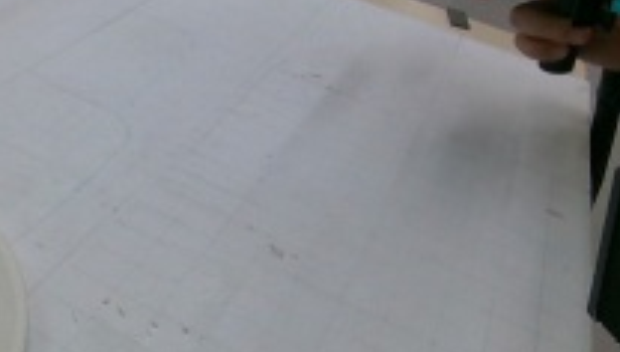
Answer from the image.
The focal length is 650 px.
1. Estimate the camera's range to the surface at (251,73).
494 mm.
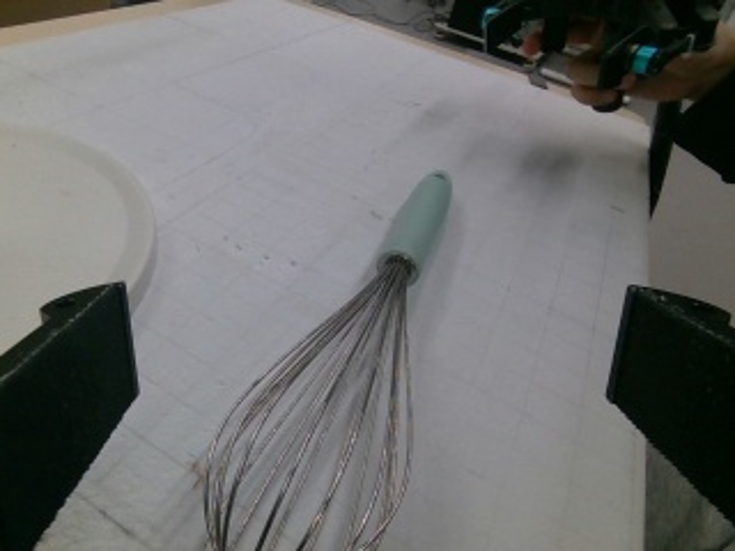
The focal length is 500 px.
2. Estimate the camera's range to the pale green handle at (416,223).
264 mm.
